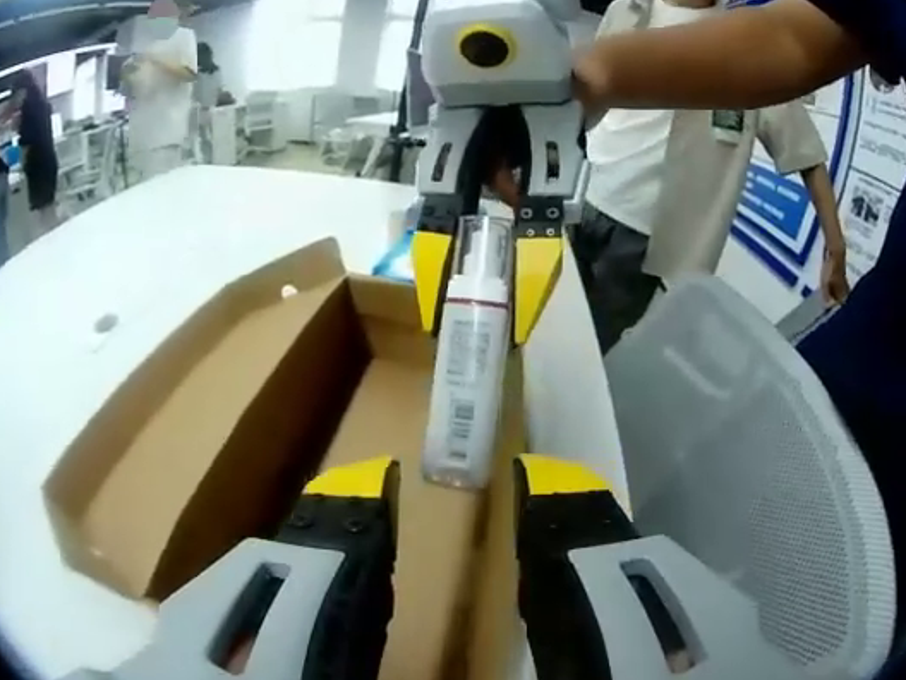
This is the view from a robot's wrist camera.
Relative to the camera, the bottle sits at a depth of 14.7 cm.
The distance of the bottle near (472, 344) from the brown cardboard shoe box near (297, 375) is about 14.9 cm.
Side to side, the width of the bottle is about 2.8 cm.
